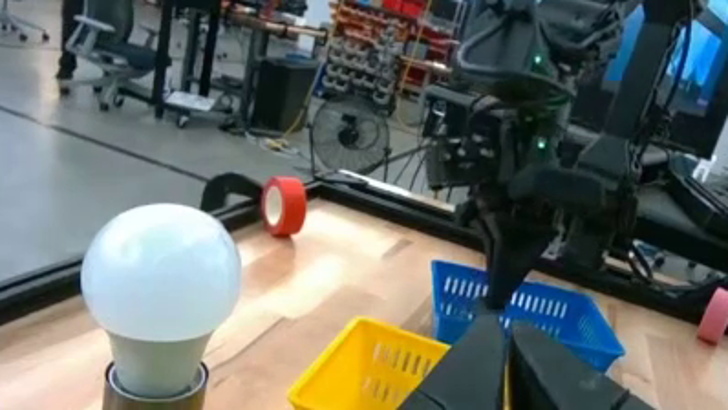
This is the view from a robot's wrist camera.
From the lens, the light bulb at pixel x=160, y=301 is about 22.1 cm away.
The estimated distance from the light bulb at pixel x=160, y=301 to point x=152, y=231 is 2.5 cm.
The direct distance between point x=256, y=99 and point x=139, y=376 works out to 343.9 cm.
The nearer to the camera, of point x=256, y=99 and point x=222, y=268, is point x=222, y=268.
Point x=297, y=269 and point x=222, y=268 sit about 32.3 cm from each other.
